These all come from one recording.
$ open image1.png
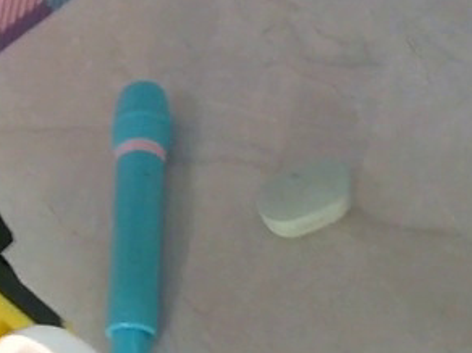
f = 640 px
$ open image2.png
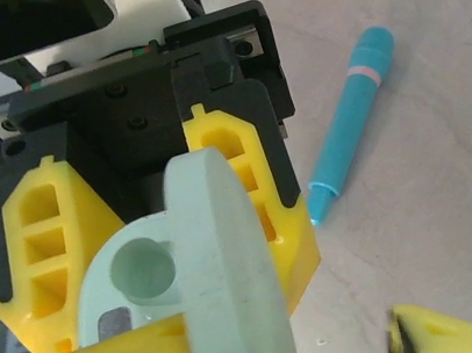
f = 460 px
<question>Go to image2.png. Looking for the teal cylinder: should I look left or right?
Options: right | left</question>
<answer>right</answer>
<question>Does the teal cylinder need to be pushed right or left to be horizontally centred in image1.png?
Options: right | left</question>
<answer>right</answer>
